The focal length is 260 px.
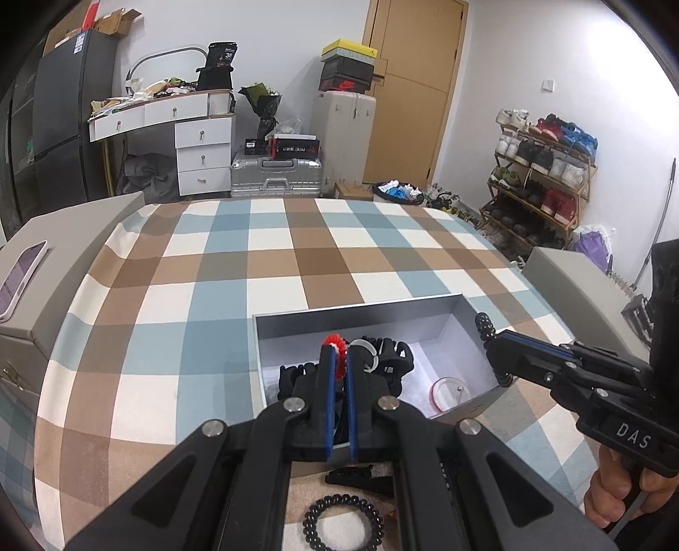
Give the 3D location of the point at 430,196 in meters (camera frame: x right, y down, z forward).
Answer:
(0.760, -0.776, 1.999)

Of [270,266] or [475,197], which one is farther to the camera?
[475,197]

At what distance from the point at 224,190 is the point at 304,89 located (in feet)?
3.159

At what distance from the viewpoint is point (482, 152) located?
65.96 inches

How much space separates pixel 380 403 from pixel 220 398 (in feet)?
0.510

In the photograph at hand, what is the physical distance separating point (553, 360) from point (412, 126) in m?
2.334

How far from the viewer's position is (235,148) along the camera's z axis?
4.643 feet

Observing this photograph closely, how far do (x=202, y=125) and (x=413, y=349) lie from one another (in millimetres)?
1521

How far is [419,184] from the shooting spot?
225.4 centimetres

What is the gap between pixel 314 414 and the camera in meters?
0.076

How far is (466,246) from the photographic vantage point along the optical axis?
460 mm

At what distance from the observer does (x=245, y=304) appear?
262mm

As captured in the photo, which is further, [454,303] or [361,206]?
[361,206]

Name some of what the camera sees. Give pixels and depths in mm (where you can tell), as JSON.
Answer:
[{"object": "grey open box", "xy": [361, 312], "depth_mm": 196}, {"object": "black bead bracelet", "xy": [344, 517]}, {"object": "black clip", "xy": [352, 475], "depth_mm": 141}, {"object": "clear band", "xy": [375, 360]}, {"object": "phone", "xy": [21, 276]}]

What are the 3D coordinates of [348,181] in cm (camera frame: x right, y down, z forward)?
(5.4, -68.1, 154.3)

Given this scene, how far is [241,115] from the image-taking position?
142.7 cm

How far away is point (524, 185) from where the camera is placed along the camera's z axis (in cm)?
120.6

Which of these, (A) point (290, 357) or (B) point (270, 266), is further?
(B) point (270, 266)
